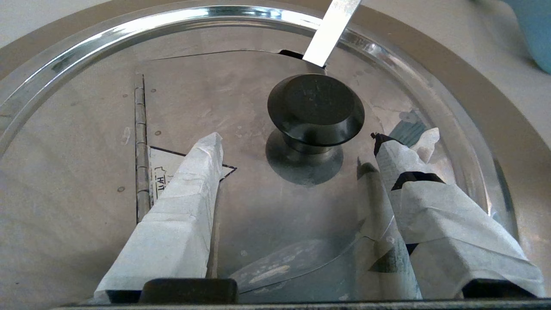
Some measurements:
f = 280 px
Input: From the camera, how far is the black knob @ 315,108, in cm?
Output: 11.9 cm
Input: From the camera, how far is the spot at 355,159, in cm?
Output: 13.4 cm
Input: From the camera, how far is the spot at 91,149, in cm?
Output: 13.0 cm
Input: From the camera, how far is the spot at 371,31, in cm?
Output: 18.7 cm
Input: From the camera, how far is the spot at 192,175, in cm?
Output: 9.5 cm
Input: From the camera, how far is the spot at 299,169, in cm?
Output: 12.9 cm
